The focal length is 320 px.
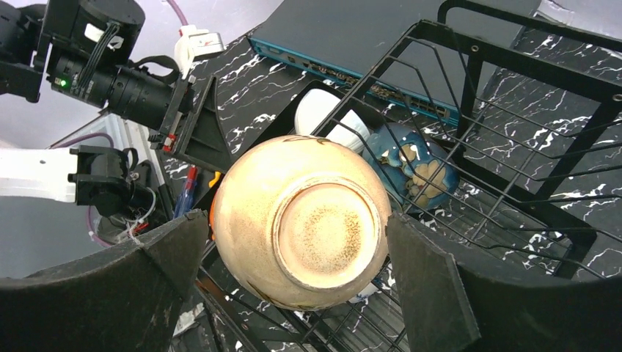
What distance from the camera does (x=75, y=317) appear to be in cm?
6.6

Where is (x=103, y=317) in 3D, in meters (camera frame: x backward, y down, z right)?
(-0.075, 0.033, -0.050)

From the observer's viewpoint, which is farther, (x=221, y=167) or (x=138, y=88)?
(x=221, y=167)

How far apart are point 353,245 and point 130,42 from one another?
298 mm

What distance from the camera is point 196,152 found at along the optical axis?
35.7cm

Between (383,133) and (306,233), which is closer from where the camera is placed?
(306,233)

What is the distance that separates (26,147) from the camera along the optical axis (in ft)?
2.261

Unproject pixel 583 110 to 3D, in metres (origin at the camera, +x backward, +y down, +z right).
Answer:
(-0.447, -0.098, 0.387)

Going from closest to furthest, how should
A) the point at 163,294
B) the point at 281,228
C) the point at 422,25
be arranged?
the point at 163,294 < the point at 281,228 < the point at 422,25

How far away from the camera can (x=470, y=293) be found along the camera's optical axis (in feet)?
0.236

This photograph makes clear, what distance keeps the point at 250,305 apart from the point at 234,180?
1.131 feet

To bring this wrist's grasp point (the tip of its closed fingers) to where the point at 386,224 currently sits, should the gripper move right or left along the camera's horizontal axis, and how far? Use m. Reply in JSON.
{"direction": "right", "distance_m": 0.043}

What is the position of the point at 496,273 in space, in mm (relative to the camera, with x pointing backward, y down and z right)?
(-73, 22, 43)

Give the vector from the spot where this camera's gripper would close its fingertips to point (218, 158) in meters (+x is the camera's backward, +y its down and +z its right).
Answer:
(-0.225, -0.042, -0.102)

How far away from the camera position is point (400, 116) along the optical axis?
52.2cm

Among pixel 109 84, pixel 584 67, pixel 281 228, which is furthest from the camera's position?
pixel 584 67

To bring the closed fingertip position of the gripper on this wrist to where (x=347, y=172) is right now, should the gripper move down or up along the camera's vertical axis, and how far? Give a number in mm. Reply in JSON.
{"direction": "up", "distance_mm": 21}

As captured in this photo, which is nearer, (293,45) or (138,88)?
(138,88)

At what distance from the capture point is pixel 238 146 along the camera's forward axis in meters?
0.577

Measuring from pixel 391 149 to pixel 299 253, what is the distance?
248 millimetres

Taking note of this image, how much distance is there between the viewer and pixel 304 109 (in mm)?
414

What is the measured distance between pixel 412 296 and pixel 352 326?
32.4 cm

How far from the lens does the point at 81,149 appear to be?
45.1 centimetres

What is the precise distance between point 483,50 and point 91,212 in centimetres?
67.5

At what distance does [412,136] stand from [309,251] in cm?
26.9

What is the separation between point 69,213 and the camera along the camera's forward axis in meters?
0.608

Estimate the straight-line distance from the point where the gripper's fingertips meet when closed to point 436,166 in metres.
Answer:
0.239
